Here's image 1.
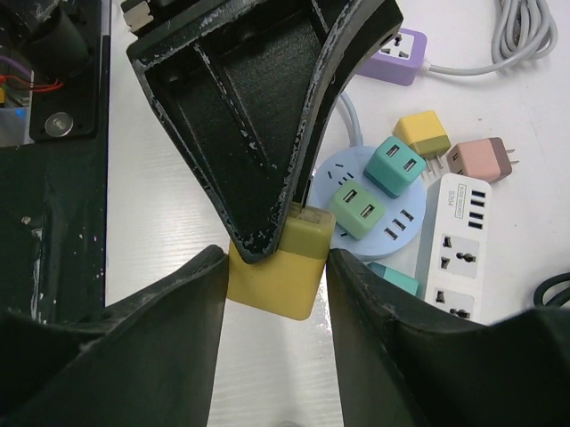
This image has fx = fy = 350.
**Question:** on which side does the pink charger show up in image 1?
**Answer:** right

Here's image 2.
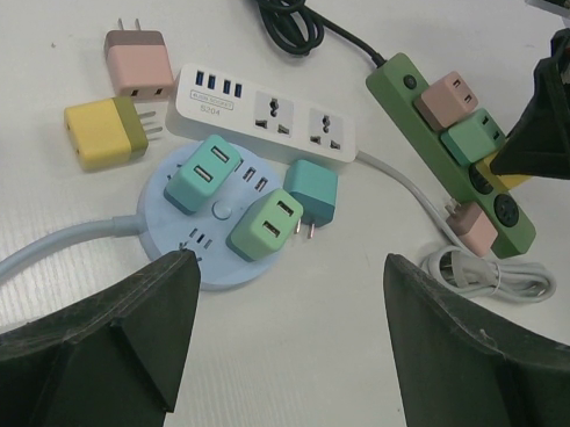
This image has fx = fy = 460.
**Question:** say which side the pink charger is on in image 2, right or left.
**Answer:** left

